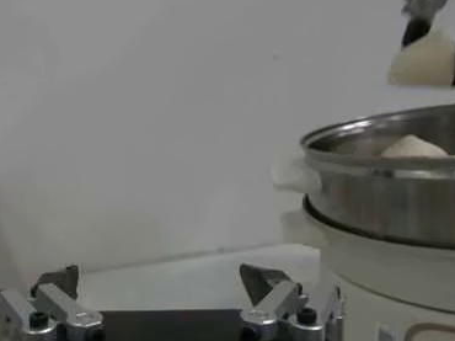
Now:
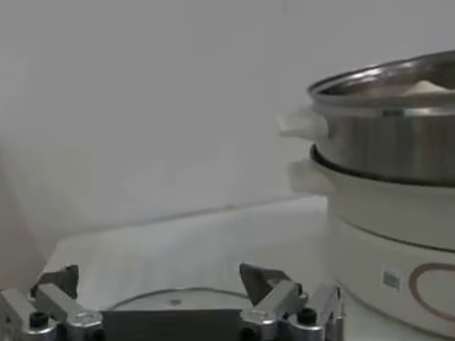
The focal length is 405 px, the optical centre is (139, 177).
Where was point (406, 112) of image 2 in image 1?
[397, 173]
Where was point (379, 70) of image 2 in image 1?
[368, 122]
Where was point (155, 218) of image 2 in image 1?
[146, 260]
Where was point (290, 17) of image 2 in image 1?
[280, 67]
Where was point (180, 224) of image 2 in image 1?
[171, 267]
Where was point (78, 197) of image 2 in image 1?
[68, 237]
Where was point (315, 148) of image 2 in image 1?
[307, 199]
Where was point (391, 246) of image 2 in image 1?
[385, 304]
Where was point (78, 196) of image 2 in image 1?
[68, 236]
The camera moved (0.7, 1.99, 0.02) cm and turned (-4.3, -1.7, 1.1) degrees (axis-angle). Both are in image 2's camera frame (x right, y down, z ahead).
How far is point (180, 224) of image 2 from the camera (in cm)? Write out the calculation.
In image 1: (171, 267)
Lens distortion: small
With the camera's turn undone = (171, 267) rotated by (4.3, 1.7, -1.1) degrees = (184, 235)
Parallax in y = 235 - 224 = 11 px
Pixels from centre = 235 - 177 = 58 px
Depth = (focal length * move down - pixels from centre * move ahead) / parallax = (405 * 1.99 - 58 * 0.02) / 11 = (805.95 - 1.16) / 11 = 804.79 / 11 = 73.2 cm
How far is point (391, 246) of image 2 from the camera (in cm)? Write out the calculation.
In image 1: (385, 304)
Lens distortion: small
With the camera's turn undone = (385, 304) rotated by (4.3, 1.7, -1.1) degrees = (399, 269)
Parallax in y = 269 - 246 = 23 px
Pixels from centre = 269 - 177 = 92 px
Depth = (focal length * move down - pixels from centre * move ahead) / parallax = (405 * 1.99 - 92 * 0.02) / 23 = (805.95 - 1.84) / 23 = 804.11 / 23 = 35.0 cm
